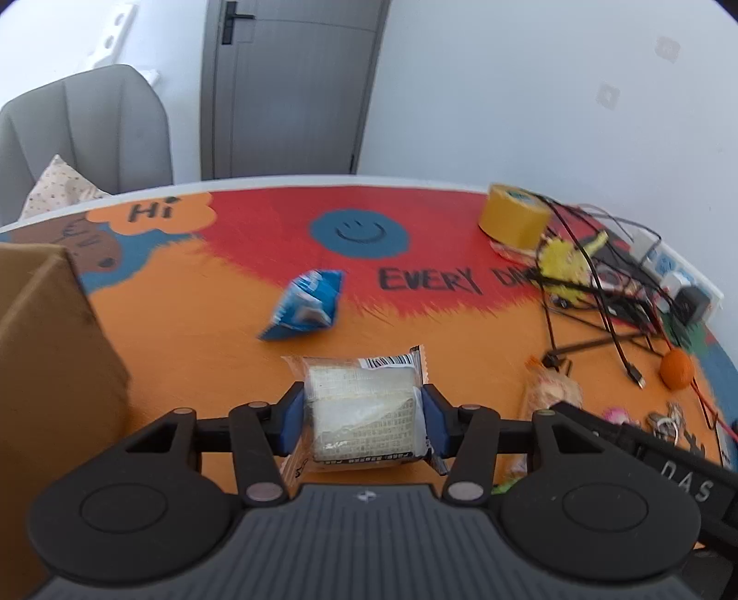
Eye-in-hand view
The small blue packet at (307, 312) has a depth from the camera of 19.5 cm.
The bright orange-and-red tablecloth at (194, 323) has a depth from the camera of 20.8 cm.
Pixel (554, 139) has a depth from the camera of 66.9 cm.
Pixel (275, 55) has a depth from the camera of 128.8 cm.
Pixel (579, 322) has a depth from the camera of 28.2 cm.
